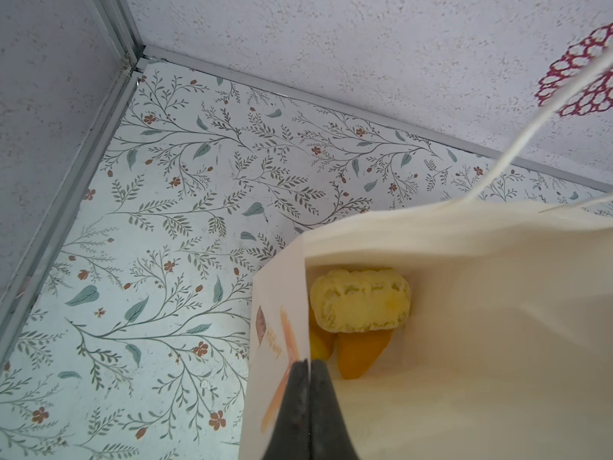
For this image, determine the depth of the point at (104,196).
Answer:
Around 0.350m.
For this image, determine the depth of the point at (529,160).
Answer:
Around 0.542m.
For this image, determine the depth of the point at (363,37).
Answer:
Around 0.388m.
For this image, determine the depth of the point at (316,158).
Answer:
Around 0.427m.
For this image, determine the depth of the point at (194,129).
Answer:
Around 0.403m.
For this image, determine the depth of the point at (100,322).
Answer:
Around 0.308m.
